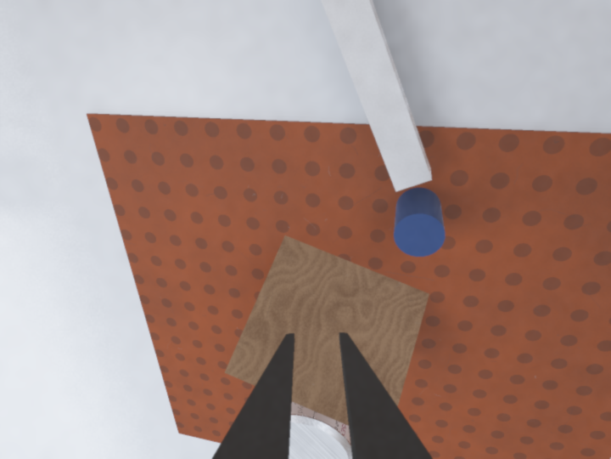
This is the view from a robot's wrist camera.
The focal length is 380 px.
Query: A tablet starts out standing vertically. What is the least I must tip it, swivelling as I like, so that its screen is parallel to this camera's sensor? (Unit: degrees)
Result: roughly 58 degrees
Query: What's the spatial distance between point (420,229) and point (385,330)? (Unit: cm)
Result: roughly 8 centimeters
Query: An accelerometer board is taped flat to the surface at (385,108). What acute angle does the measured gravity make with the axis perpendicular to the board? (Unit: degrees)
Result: roughly 0 degrees
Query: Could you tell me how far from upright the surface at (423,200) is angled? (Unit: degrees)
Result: roughly 0 degrees
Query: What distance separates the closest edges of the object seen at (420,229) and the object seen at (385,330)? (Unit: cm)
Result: roughly 4 centimeters
